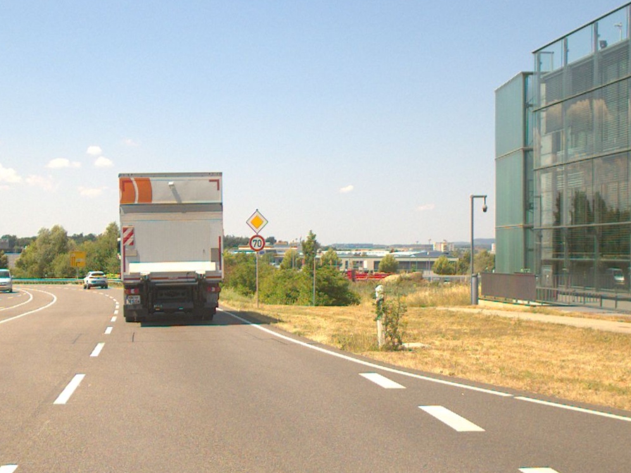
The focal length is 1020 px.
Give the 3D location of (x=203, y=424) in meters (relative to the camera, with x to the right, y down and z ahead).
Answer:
(-1.00, 1.60, 9.07)

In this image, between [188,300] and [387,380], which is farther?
[188,300]

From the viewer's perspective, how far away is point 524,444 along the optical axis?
329 inches

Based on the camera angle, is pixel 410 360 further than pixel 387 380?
Yes

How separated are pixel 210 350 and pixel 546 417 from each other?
26.6ft

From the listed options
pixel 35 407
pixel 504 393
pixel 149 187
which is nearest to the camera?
pixel 35 407

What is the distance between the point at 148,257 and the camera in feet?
79.4

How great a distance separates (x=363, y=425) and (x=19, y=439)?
3033 millimetres

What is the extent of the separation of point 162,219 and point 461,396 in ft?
47.4

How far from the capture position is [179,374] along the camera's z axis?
43.1 feet

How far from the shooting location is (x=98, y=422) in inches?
362

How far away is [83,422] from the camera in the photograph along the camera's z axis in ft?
29.9

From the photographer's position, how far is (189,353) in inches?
630

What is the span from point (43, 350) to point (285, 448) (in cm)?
996

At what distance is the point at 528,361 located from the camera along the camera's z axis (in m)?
15.0

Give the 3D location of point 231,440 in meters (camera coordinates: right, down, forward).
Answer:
(-0.69, 1.59, 8.33)

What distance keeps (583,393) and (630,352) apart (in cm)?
537

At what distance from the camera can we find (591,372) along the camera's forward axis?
44.8 ft

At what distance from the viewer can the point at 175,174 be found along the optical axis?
24.4 metres

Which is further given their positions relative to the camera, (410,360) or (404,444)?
(410,360)

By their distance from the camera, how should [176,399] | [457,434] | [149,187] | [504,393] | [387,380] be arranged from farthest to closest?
[149,187] → [387,380] → [504,393] → [176,399] → [457,434]

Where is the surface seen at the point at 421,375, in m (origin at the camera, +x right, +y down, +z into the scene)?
(1.32, 1.66, 12.99)

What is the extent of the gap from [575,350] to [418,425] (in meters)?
8.44
